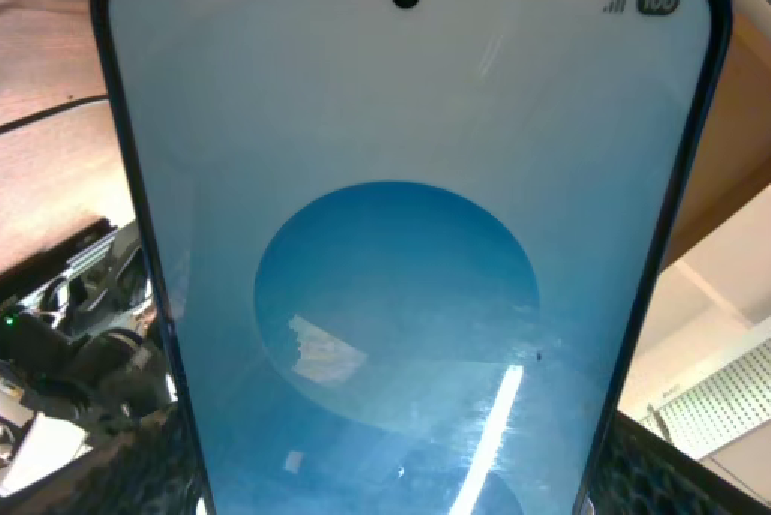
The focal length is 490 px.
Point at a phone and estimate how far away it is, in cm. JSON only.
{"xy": [408, 146], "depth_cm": 6.8}
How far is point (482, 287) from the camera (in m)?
0.08
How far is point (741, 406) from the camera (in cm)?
280.4
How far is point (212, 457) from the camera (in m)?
0.09
